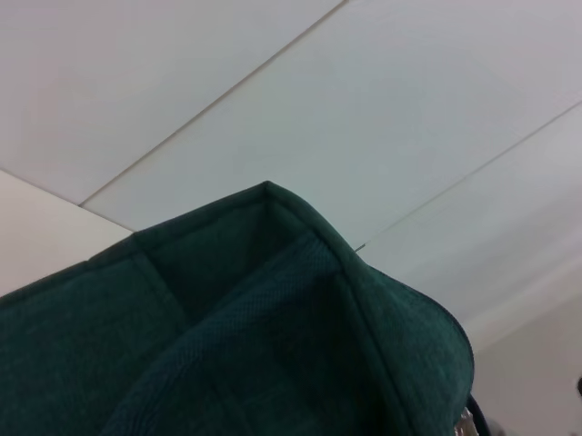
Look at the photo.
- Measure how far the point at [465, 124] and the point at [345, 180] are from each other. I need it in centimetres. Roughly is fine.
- 15 cm.
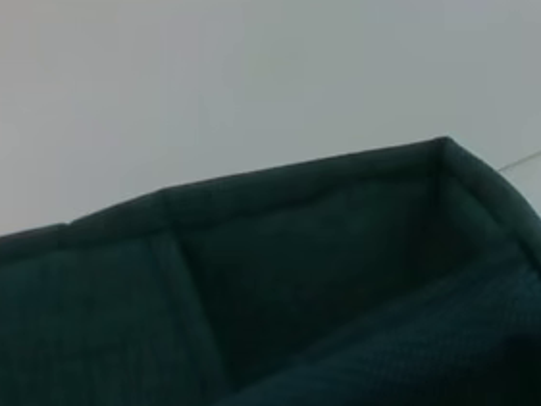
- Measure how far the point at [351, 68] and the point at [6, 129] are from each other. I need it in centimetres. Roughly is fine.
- 17 cm.
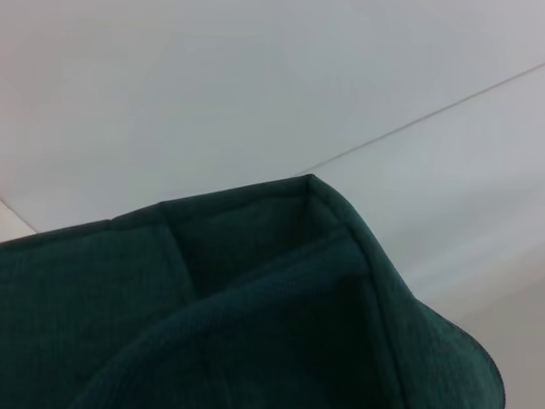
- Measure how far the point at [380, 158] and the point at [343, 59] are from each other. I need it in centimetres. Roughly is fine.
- 21 cm.
